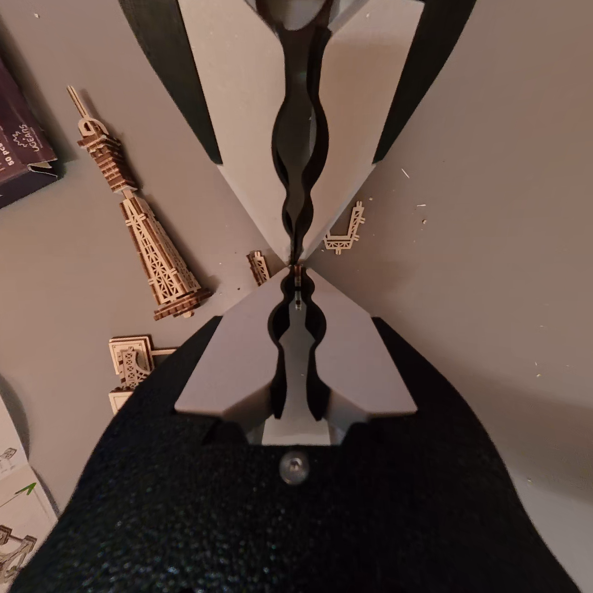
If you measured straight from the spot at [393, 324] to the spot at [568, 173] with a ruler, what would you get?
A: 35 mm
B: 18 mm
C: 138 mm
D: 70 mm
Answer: C: 138 mm
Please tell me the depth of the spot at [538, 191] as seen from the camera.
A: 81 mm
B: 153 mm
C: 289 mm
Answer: B: 153 mm
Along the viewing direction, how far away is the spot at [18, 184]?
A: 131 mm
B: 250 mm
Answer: A: 131 mm
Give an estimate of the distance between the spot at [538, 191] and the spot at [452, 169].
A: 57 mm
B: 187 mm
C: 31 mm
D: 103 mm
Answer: A: 57 mm
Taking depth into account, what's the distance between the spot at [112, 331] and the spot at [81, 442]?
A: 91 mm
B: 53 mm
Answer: A: 91 mm
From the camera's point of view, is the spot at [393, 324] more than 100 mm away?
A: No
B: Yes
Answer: B: Yes
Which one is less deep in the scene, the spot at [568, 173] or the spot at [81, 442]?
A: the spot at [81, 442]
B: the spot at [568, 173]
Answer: B: the spot at [568, 173]
